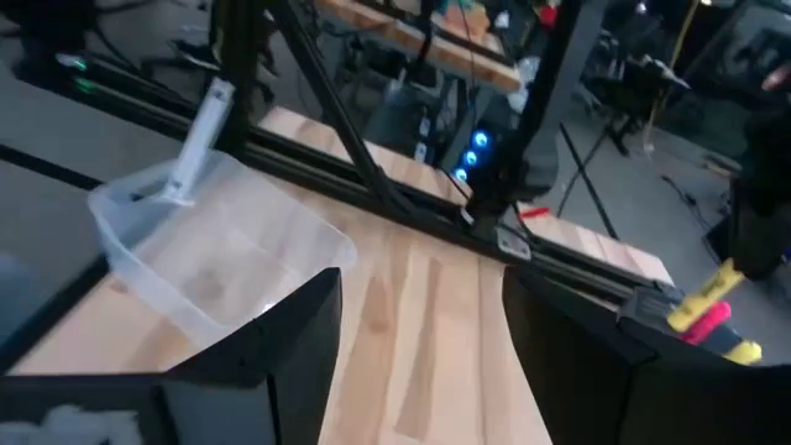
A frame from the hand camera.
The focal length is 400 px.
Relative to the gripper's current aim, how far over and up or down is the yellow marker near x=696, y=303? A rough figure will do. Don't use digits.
Right by thirty centimetres, down by seventeen centimetres.

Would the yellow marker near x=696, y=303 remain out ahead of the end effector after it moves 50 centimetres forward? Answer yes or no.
No.

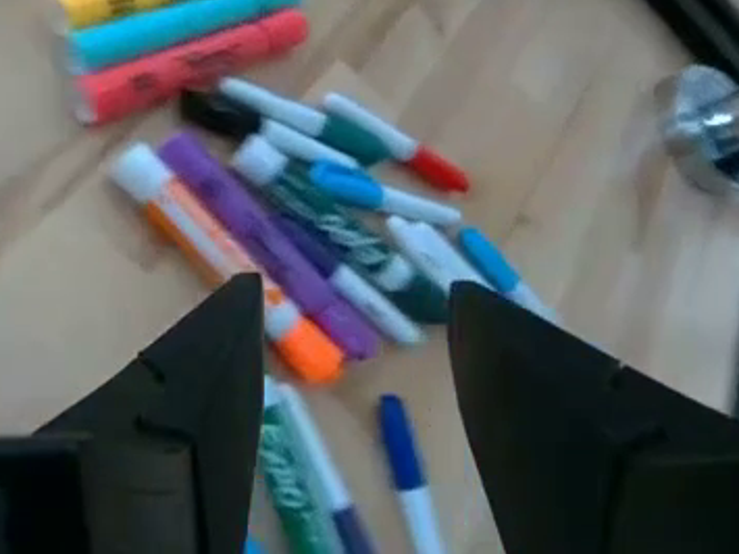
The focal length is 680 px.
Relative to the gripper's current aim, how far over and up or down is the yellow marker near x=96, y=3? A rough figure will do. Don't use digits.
Left by nine centimetres, up by three centimetres.

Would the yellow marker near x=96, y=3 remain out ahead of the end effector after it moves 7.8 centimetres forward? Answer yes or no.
Yes.

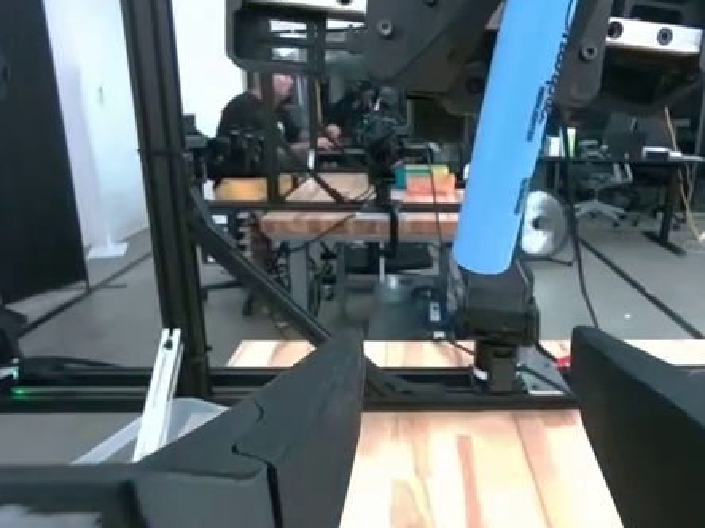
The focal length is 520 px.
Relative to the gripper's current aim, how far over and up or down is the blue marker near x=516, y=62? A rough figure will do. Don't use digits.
Right by one centimetre, up by six centimetres.

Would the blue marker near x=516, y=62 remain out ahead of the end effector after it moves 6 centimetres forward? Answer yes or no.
No.

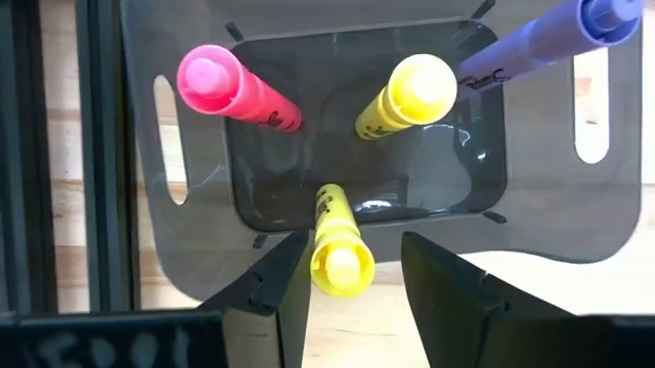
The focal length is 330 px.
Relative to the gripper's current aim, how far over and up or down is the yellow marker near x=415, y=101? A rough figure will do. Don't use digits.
Right by one centimetre, up by five centimetres.

